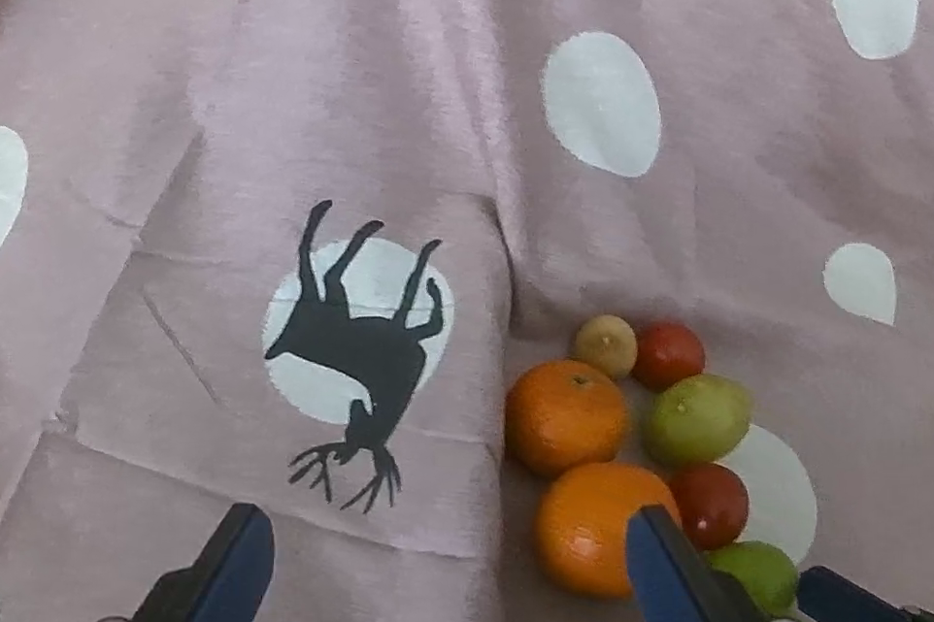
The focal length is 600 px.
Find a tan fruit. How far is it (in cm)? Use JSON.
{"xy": [610, 345], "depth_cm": 21.6}
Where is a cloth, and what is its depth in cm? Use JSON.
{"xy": [685, 26], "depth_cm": 22.9}
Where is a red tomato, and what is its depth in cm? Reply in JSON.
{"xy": [707, 490], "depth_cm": 18.2}
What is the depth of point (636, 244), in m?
0.226
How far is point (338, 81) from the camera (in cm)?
20.5
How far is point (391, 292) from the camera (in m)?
0.213
